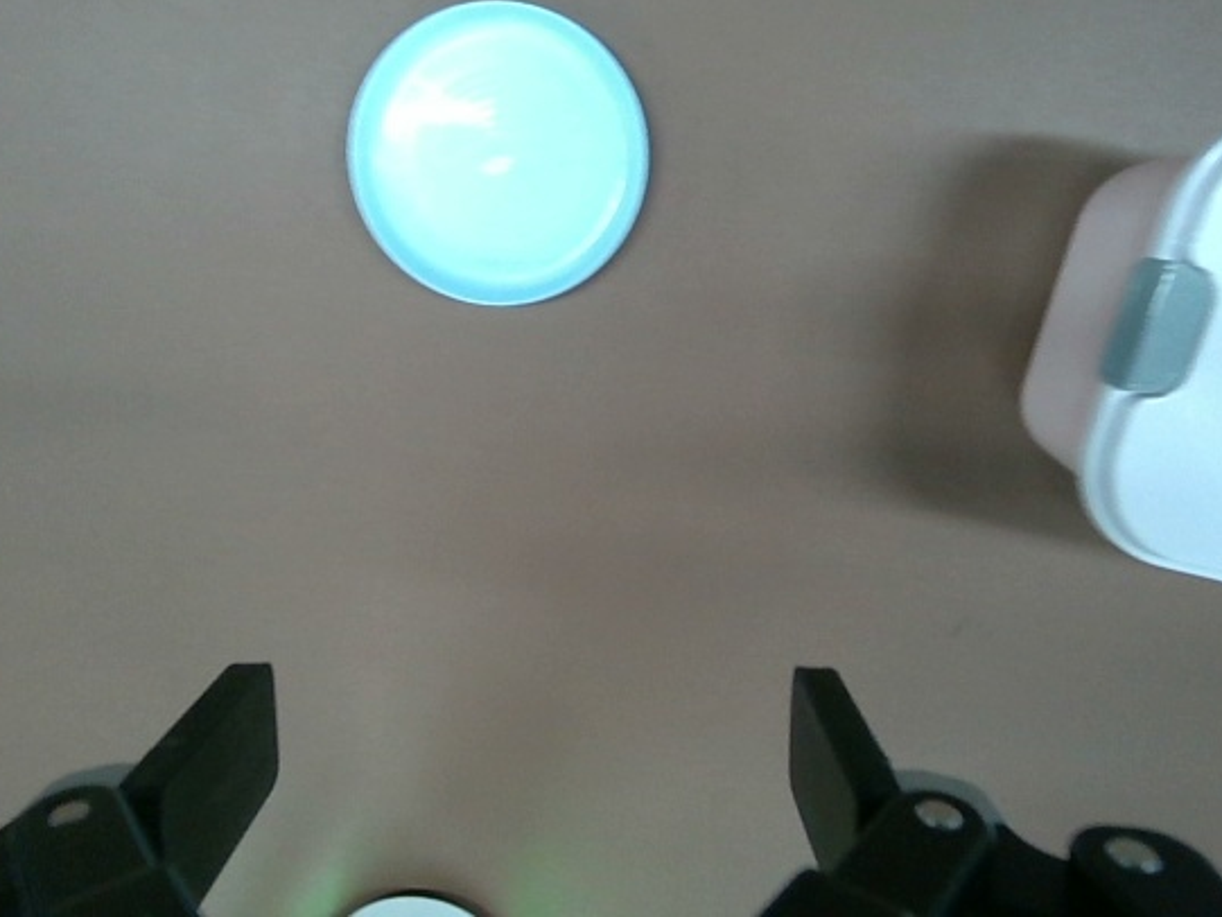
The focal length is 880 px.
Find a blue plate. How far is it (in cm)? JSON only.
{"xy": [498, 120], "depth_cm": 54.9}
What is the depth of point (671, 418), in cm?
59.9
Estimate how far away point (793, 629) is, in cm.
63.2
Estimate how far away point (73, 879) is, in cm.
9.4
